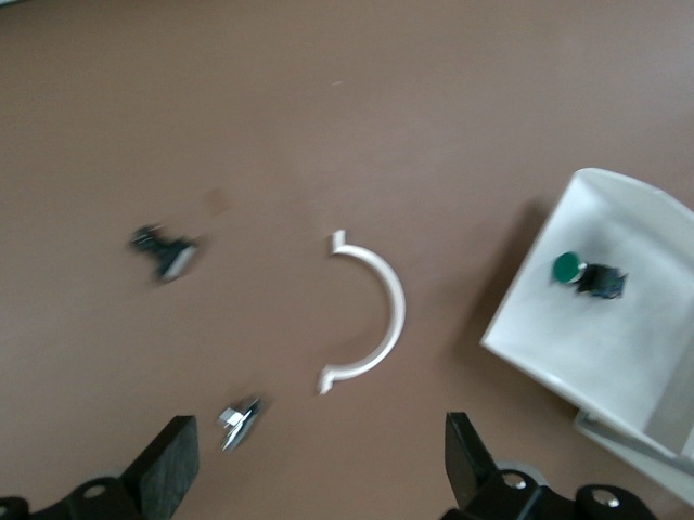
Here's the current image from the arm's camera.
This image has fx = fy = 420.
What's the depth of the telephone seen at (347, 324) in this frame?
I'd need a view that shows the telephone, and this one doesn't.
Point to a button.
(587, 276)
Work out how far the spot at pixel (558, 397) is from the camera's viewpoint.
About 58.7 centimetres from the camera.
